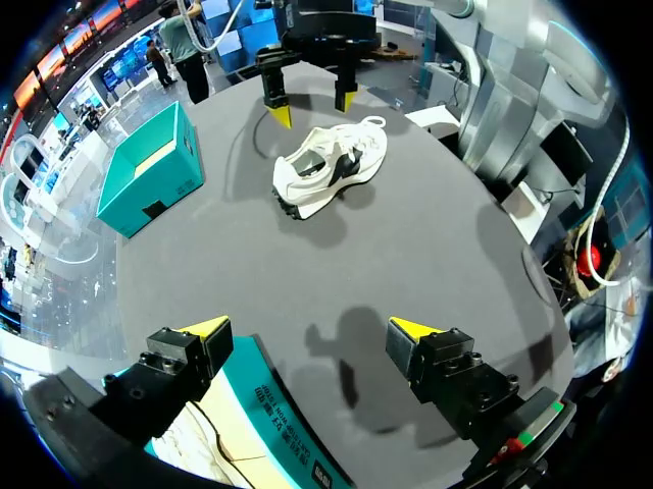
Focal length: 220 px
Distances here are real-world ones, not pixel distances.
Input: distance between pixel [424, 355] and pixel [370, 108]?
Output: About 0.683 m.
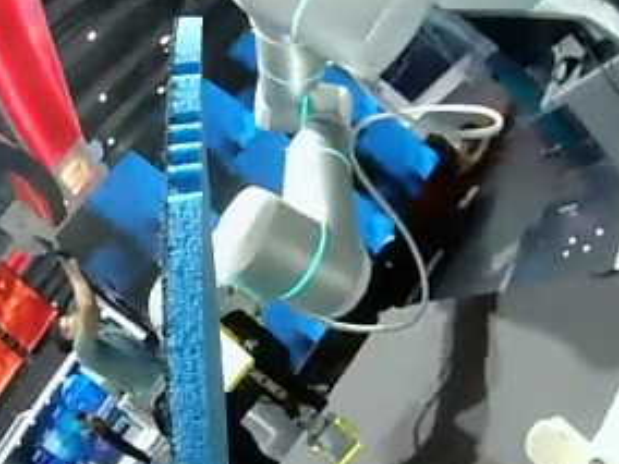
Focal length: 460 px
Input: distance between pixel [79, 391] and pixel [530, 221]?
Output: About 5.741 m.
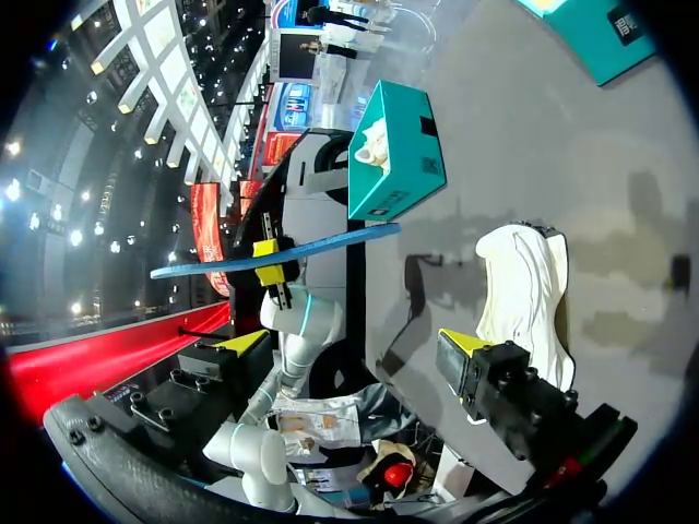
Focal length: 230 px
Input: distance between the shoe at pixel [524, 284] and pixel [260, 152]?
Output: About 7.525 m.
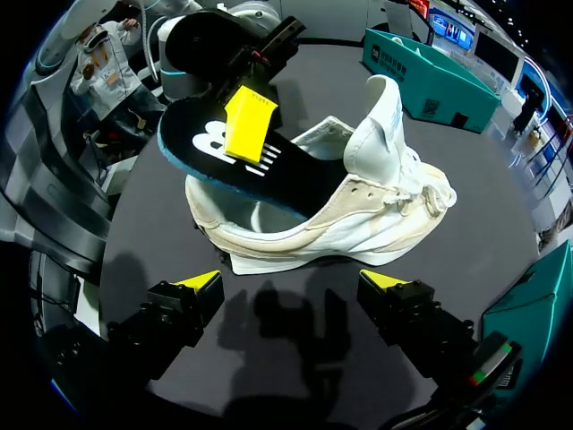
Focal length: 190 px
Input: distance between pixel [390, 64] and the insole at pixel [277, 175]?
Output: About 0.486 m.
